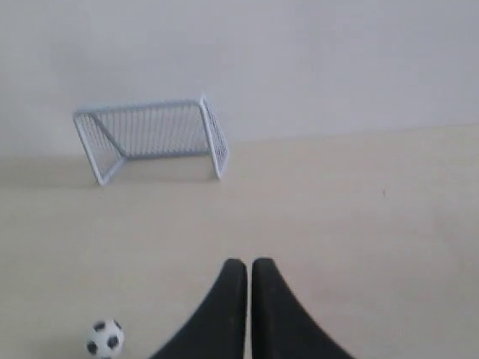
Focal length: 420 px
### Robot, is the soccer ball under 20 cm from your finger tips? Format: JSON
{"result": false}

